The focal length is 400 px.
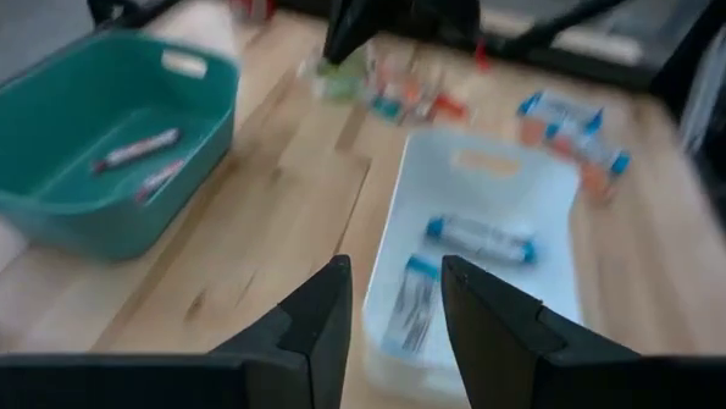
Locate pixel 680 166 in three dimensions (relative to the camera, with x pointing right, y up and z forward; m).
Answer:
(0.379, 0.045, 0.468)

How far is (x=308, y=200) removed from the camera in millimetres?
364

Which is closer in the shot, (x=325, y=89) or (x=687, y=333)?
(x=687, y=333)

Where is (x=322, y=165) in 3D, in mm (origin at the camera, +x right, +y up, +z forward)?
(-41, 39, 398)

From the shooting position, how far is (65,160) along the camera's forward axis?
34.8 centimetres

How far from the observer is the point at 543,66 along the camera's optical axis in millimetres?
582

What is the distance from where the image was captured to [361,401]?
25.5 centimetres

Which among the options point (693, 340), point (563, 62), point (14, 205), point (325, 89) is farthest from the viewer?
point (563, 62)

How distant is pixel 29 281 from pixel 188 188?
0.127 meters

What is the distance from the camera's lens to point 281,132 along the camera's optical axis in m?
0.424

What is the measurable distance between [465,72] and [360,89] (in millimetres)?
172

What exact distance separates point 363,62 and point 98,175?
33.6 centimetres

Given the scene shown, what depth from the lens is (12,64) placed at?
74.08 inches

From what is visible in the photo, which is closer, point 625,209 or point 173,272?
point 173,272

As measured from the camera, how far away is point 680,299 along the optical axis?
33.7cm

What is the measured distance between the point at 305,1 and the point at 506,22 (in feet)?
1.094

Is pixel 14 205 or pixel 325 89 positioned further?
pixel 325 89

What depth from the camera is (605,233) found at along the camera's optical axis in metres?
0.380

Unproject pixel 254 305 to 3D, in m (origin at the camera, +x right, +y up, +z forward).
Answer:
(-0.080, -0.074, 0.290)

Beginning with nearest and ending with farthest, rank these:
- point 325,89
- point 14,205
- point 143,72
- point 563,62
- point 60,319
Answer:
point 14,205, point 60,319, point 143,72, point 325,89, point 563,62

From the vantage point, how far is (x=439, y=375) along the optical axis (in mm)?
203

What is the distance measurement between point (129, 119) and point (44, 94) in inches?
3.21

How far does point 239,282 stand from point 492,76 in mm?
451
